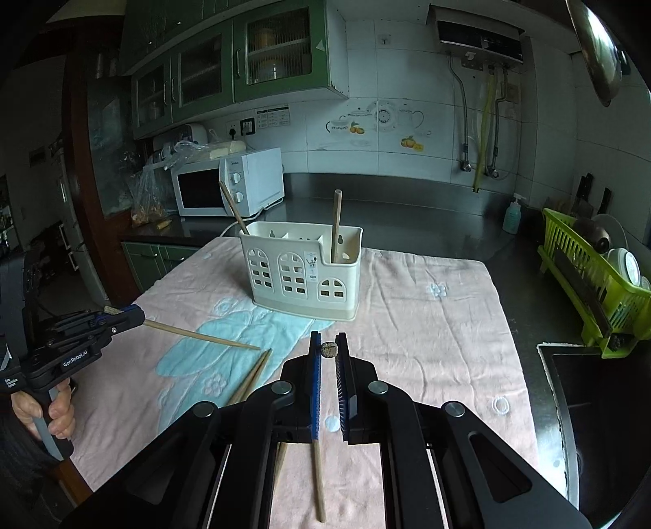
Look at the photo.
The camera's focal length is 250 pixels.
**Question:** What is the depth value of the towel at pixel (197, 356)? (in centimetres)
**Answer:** 35.2

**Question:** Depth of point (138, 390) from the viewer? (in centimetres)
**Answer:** 28.1

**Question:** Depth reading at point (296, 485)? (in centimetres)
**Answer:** 19.7

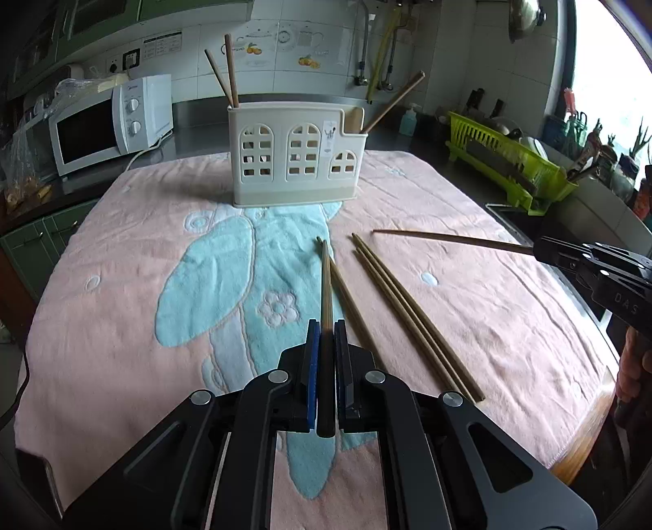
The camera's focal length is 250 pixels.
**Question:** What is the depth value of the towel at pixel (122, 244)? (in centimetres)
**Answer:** 25.3

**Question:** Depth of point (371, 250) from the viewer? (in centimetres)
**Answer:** 29.5

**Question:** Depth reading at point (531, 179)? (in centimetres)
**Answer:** 51.0

